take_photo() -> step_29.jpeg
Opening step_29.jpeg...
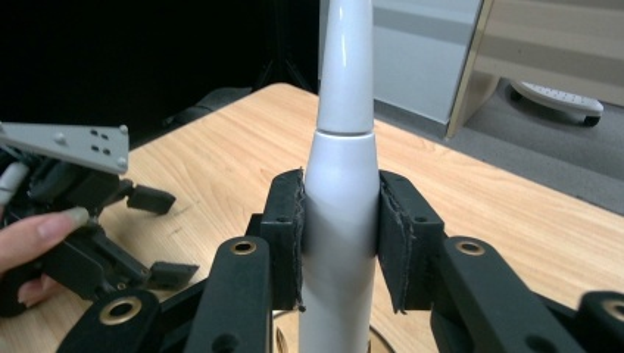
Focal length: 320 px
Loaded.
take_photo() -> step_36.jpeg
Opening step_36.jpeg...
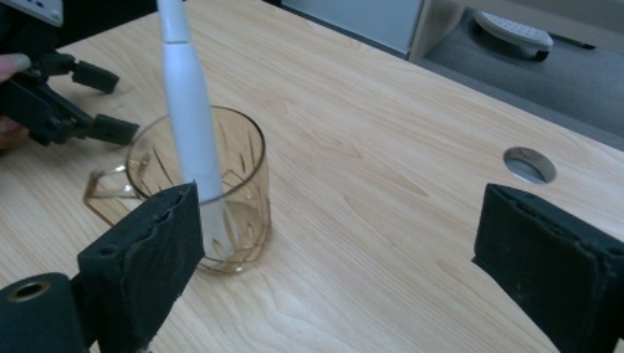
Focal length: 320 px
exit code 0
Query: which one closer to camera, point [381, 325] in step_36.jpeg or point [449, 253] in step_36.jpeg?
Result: point [381, 325] in step_36.jpeg
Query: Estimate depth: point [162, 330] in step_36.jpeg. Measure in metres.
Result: ~0.21 m
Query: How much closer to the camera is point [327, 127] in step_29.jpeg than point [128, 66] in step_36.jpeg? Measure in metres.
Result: 0.32 m
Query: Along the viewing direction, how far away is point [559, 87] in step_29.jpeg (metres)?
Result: ~1.08 m
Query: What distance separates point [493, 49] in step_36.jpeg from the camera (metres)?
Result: ~1.61 m
